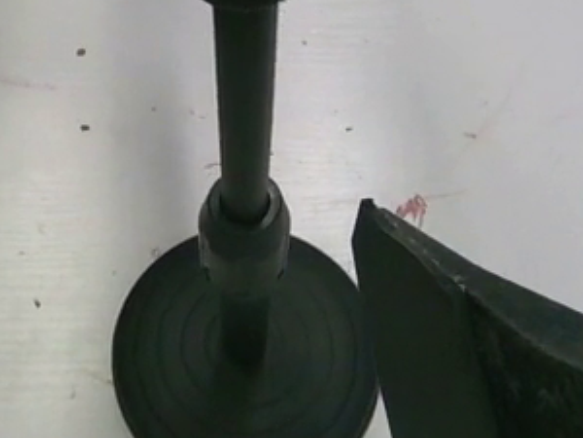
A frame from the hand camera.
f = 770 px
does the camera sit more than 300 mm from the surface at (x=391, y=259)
nope
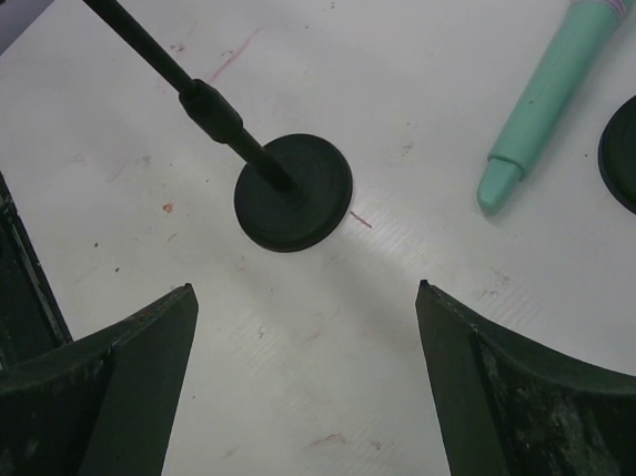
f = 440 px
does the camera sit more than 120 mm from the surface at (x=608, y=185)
yep
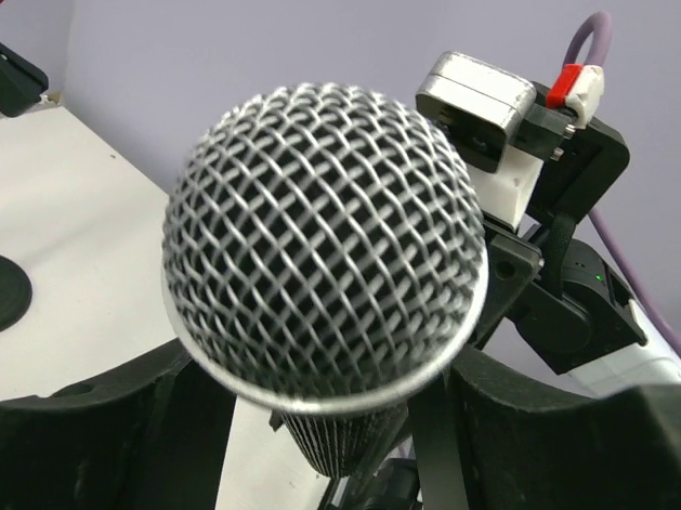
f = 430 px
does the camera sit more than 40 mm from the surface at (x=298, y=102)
yep
